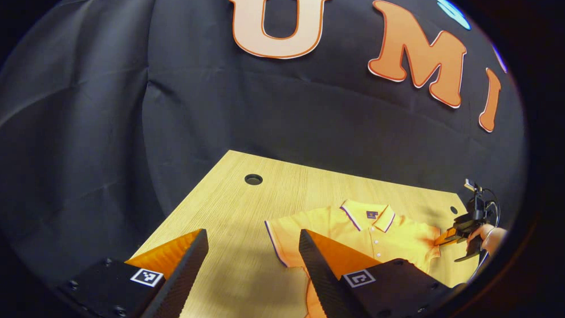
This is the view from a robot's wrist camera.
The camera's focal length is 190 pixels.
How far away from the viewer does the wooden table at (231,202) sit?
Answer: 45.9 centimetres
Nearer to camera: the surface at (218,245), or the surface at (162,193)?
Answer: The surface at (218,245)
Taking depth into account, what's the distance between the wooden table at (231,202) and the orange polo shirt at (385,240)?
Answer: 42.8 centimetres
